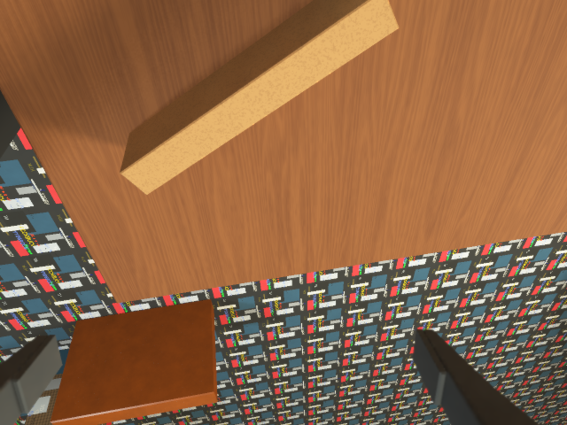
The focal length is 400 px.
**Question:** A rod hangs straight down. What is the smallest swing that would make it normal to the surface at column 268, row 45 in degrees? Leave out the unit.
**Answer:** 90

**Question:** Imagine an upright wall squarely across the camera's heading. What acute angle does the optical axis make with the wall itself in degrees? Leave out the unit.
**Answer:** 42

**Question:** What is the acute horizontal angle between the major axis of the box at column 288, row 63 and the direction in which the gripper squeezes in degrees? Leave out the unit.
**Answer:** 33

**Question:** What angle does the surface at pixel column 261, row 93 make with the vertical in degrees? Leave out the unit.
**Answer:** 90

